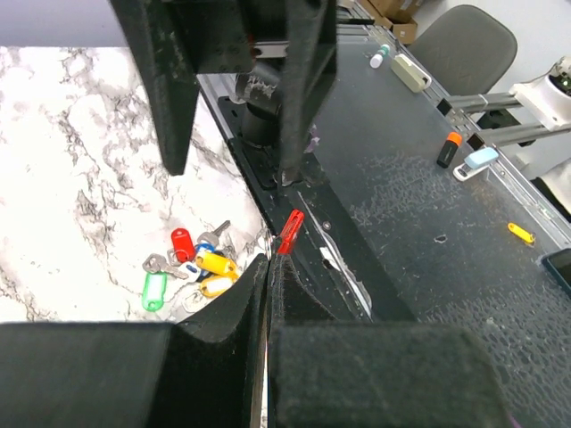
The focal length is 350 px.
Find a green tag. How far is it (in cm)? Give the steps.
Position in the image: (155, 283)
Edge pixels: (151, 310), (156, 273)
Apparent size = sqrt((156 - 151)^2 + (310 - 273)^2) = 37 px
Real size ≈ 4.2 cm
Depth = focal length * real size / apparent size = 350 * 4.2 / 37 = 39.7 cm
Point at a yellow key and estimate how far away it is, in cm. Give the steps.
Position in the image: (215, 263)
Edge pixels: (195, 256), (236, 271)
Apparent size = sqrt((236 - 195)^2 + (271 - 256)^2) = 44 px
Real size ≈ 5.0 cm
Depth = focal length * real size / apparent size = 350 * 5.0 / 44 = 39.8 cm
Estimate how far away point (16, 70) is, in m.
0.50
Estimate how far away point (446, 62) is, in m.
1.39
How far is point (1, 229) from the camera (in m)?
0.37
